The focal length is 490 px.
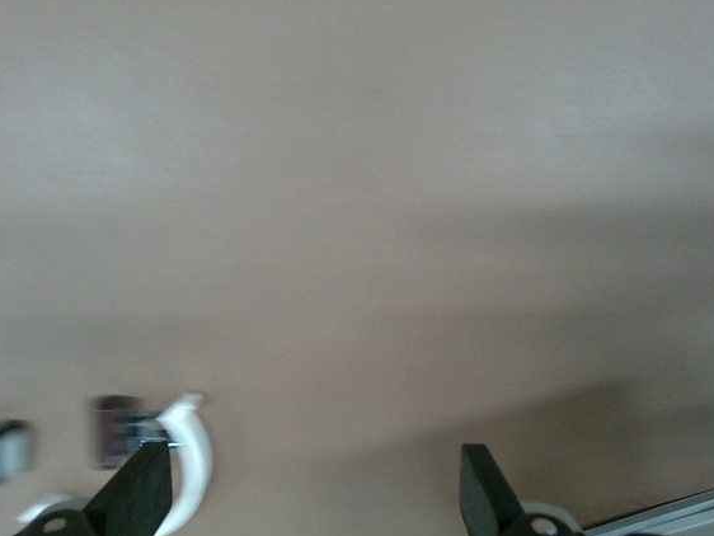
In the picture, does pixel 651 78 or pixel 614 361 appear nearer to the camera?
pixel 651 78

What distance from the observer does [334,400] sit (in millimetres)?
448

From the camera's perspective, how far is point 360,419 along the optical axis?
0.453 meters

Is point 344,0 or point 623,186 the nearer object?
point 344,0

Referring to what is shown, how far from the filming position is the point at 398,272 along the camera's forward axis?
427 mm

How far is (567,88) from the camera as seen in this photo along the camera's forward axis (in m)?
0.403

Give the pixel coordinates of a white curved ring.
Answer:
(189,451)

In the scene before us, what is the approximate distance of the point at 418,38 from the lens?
39.2 cm

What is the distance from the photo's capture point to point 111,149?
399mm

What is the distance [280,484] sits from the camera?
46.3cm

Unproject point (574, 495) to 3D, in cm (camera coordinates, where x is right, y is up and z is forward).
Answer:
(21.4, -22.4, 47.7)

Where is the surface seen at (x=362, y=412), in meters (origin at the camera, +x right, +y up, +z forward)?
(0.005, -0.134, 0.452)

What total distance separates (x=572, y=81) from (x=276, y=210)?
261mm

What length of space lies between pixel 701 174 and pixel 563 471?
0.968 ft

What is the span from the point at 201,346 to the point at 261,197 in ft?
0.469

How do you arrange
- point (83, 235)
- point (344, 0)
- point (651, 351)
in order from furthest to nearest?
point (651, 351)
point (83, 235)
point (344, 0)

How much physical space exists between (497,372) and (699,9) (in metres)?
0.333

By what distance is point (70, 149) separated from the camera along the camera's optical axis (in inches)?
15.66
